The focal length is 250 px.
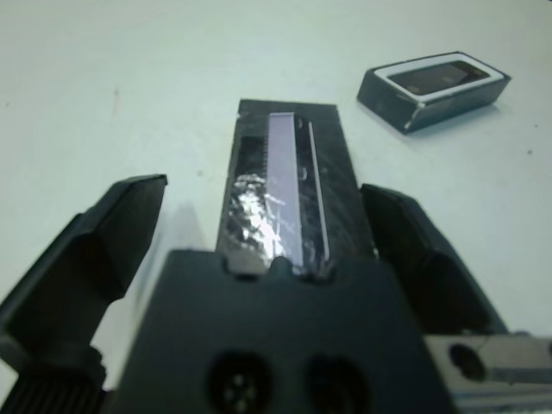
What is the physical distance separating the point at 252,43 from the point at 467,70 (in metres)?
0.18

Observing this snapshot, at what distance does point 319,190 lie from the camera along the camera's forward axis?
9.6cm

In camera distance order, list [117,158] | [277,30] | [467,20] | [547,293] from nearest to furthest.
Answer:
[547,293] < [117,158] < [277,30] < [467,20]

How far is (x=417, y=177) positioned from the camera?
14.1cm

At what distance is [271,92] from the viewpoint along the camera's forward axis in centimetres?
19.3

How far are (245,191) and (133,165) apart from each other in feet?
0.27

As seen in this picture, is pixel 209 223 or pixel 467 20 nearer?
pixel 209 223

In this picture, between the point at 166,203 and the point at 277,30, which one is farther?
the point at 277,30

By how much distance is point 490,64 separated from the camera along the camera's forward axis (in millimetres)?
245

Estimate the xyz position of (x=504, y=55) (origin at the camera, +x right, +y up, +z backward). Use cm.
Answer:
(26.2, 16.4, -26.2)

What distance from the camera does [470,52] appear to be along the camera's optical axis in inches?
10.21

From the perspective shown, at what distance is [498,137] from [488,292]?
0.411ft

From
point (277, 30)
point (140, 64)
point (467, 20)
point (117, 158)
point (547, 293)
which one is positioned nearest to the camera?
point (547, 293)

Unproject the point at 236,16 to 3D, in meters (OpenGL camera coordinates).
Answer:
(-0.028, 0.222, -0.294)

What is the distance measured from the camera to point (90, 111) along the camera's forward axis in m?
0.17

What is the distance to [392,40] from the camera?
265 millimetres

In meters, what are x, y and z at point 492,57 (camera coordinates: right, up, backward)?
(0.241, 0.157, -0.256)

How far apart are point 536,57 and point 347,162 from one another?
1.150 feet

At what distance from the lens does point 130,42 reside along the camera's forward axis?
244 mm

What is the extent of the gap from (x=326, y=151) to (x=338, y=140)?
0.037ft

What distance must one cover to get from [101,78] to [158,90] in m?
0.05

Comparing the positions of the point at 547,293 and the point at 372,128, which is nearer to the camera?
the point at 547,293

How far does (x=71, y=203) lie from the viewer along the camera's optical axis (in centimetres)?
12.3
